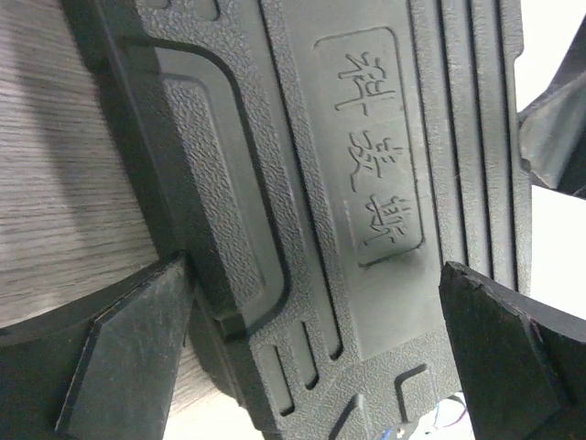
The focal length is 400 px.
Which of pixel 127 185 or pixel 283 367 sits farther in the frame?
pixel 127 185

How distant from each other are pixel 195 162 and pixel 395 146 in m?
0.067

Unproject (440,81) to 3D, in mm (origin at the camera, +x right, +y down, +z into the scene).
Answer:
(53, -49, 136)

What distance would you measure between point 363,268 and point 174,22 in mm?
97

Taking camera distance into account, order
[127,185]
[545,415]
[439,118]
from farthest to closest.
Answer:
[127,185], [439,118], [545,415]

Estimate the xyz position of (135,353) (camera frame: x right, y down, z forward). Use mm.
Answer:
(-39, 34, 103)

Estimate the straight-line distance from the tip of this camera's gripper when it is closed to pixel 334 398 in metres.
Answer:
0.051

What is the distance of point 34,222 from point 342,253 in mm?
109

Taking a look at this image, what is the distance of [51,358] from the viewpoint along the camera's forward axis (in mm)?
73

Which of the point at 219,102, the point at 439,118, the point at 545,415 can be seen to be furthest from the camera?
the point at 439,118

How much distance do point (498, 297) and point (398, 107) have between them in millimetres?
70

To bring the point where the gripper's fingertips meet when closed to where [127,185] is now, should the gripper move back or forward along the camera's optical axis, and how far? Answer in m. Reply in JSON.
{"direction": "forward", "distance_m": 0.027}

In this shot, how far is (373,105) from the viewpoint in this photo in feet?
0.429

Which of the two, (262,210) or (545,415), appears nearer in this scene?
(545,415)

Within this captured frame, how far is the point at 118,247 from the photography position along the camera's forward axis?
172mm

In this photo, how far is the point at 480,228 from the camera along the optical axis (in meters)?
0.156

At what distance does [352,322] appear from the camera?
14.6cm

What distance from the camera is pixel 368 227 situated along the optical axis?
139 mm

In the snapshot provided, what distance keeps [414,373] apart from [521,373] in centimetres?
8.3

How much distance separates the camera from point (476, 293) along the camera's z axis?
112 mm

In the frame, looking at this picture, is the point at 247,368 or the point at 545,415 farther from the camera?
the point at 247,368

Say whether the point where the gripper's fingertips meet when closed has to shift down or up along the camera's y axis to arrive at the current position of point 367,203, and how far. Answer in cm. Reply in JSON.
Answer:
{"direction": "up", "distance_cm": 2.5}

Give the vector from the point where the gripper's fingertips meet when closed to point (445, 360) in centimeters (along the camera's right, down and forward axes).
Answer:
(5.7, 4.3, 1.9)

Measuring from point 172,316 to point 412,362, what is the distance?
98 mm

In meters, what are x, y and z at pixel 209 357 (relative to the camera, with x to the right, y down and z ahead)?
(-0.033, 0.056, 0.163)

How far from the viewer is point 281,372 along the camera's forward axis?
5.53 inches

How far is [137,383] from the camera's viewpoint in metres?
0.104
